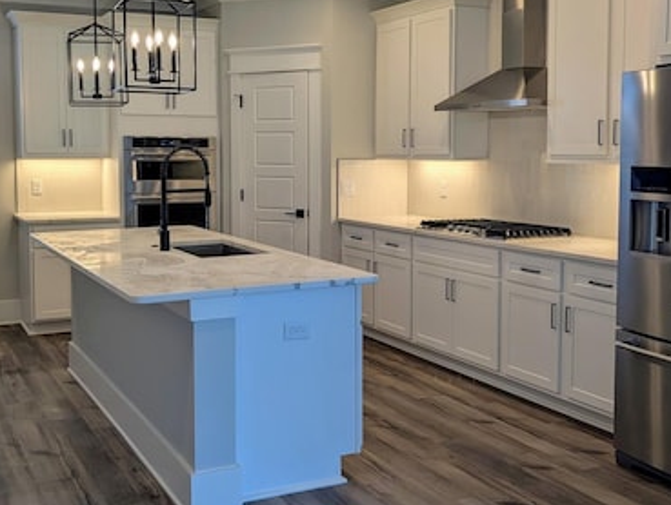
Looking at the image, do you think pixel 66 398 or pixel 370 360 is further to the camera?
pixel 370 360

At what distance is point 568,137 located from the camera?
184 inches

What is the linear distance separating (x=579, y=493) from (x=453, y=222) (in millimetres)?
2377

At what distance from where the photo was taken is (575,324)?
14.4 ft

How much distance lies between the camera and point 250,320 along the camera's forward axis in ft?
11.0

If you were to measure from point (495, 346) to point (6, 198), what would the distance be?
4177 mm

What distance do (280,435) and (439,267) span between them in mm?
2166

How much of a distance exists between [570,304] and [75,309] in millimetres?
3058

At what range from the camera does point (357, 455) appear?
3.97 meters

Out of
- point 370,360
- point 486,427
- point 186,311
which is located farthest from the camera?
point 370,360

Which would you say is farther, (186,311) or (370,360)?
(370,360)

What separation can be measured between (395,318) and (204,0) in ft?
10.5

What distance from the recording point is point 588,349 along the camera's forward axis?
4317mm

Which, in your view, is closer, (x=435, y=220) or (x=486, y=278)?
(x=486, y=278)

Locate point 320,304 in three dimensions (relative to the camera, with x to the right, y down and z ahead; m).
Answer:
(-0.06, 0.22, 3.53)

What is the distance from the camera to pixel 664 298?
354cm

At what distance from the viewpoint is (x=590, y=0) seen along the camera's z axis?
4488 millimetres

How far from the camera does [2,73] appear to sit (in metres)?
6.53

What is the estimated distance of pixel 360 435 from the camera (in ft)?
12.2

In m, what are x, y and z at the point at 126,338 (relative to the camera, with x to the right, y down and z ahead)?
(-1.07, 0.44, 4.20)

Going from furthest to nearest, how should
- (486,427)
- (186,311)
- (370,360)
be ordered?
(370,360), (486,427), (186,311)

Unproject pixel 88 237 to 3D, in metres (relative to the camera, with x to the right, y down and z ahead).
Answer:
(-1.43, -0.09, 4.69)

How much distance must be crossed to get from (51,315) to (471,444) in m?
3.65
